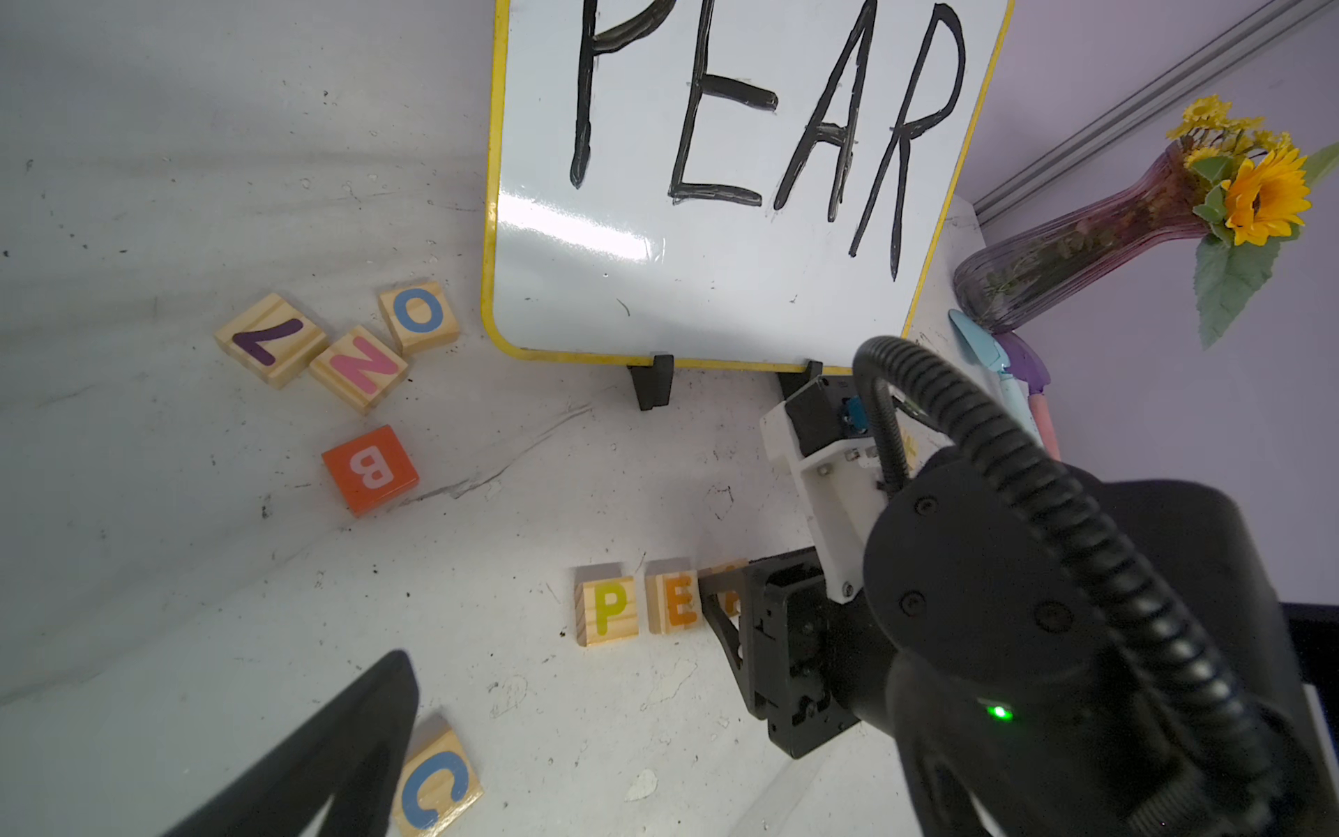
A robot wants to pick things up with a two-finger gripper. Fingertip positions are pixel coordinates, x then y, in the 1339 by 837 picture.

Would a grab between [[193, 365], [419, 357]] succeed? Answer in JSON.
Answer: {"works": false, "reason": "blocked"}

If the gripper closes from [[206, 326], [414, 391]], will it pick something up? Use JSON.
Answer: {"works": true}

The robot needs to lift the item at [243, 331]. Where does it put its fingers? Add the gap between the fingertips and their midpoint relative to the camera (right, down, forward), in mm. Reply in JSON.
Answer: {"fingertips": [[288, 419], [344, 309]], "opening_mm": 59, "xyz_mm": [-165, -23, 227]}

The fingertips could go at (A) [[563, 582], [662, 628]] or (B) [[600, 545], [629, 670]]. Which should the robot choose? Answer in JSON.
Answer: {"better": "B", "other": "blocked"}

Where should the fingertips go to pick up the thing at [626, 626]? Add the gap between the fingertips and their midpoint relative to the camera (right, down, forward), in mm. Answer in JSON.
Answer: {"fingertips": [[593, 557], [614, 663]], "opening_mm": 53, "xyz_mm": [-30, 101, 259]}

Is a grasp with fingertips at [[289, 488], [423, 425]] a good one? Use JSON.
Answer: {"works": true}

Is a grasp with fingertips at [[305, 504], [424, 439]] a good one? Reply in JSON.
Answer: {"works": true}

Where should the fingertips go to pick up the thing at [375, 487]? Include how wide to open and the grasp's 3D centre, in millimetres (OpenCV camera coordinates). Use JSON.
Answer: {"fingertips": [[310, 504], [426, 447]], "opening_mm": 52, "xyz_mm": [-136, 27, 224]}

